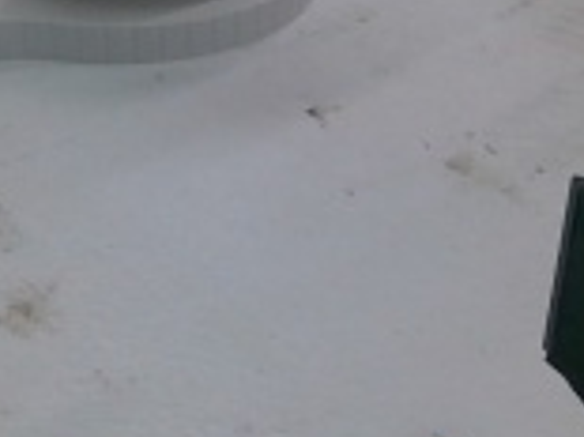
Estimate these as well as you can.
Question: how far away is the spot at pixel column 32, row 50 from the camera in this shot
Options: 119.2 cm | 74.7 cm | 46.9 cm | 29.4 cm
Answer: 29.4 cm

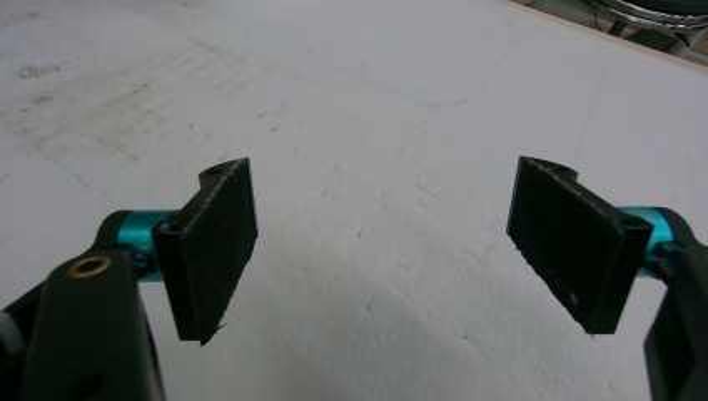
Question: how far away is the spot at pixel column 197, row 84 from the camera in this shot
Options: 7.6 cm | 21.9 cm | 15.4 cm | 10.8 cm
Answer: 21.9 cm

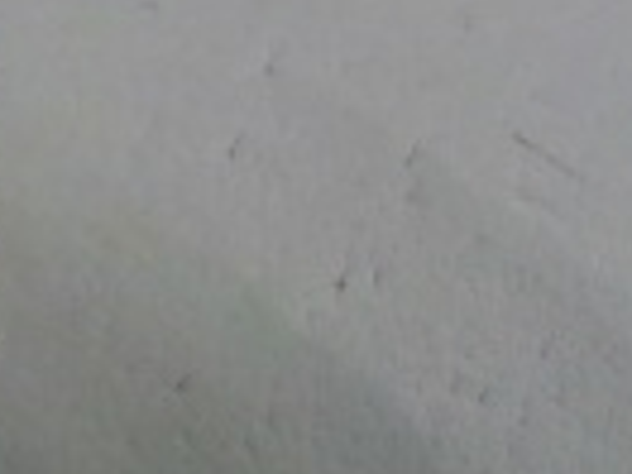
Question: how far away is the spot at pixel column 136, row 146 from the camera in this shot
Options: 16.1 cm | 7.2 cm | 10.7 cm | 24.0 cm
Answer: 16.1 cm

